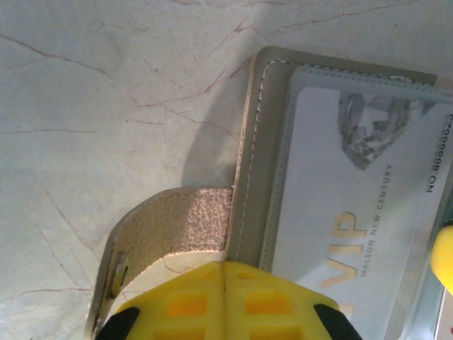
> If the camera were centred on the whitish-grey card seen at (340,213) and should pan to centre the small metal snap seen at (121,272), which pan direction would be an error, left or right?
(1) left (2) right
2
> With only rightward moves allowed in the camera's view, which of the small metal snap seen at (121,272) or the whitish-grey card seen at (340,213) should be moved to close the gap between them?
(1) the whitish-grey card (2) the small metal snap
2
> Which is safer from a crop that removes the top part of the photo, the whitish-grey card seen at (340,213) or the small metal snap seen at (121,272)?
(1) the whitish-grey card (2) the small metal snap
2
